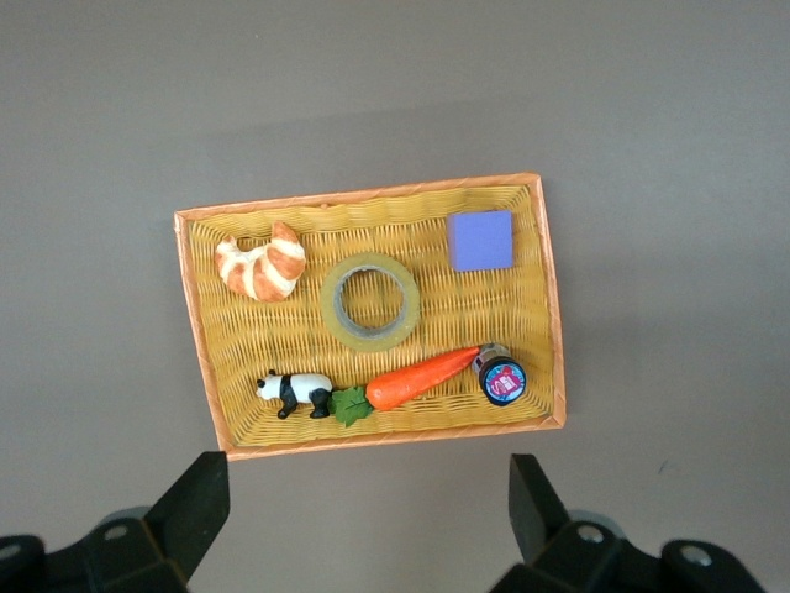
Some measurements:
### Give the tape's location relative to the fingertip point as (x, y, z) in inches; axes follow the camera with x forward, y right, z up.
14.6, -1.3, 0.8

### Tell me the x, y, z offset in inches from the gripper's fingertips to the carrot, along camera axes x forward, y right, z up.
15.5, 0.6, -1.3

### Work out the vector from the gripper's fingertips to the croissant, giving x, y, z in inches along the camera axes x forward, y right, z up.
14.2, -5.4, 3.6

